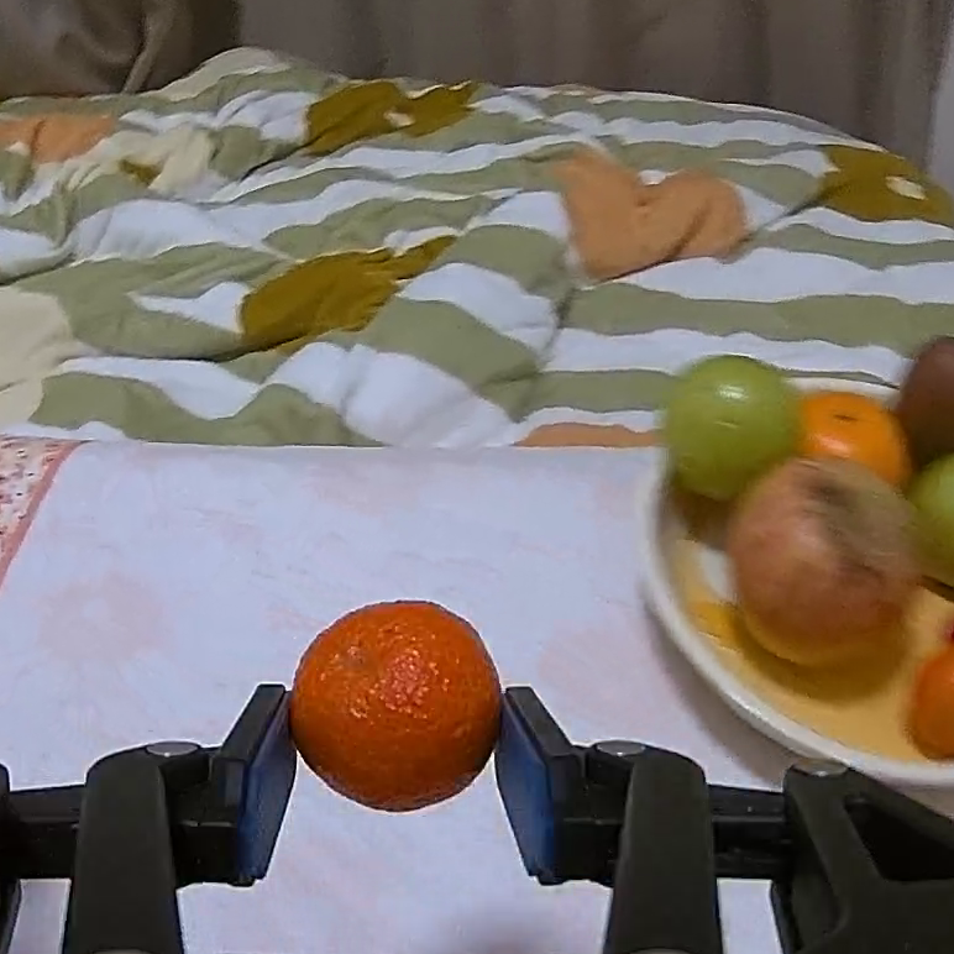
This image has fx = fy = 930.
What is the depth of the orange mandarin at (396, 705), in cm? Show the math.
Actual size ≈ 3.2 cm
Edge pixels: (396, 602), (396, 812)
Size in pixels = 812 - 602 = 210 px
Distance from the camera = focal length * actual size / size in pixels = 930 * 3.2 / 210 = 14.2 cm
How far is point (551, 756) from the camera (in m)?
0.107
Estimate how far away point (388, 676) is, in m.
0.132
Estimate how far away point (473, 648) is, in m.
0.138
